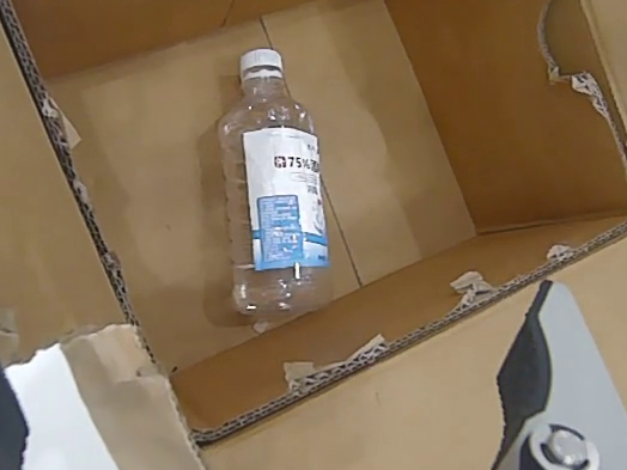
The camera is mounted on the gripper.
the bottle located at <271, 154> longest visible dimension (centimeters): 18.8
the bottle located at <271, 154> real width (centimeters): 6.2
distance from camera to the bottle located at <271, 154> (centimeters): 36.7
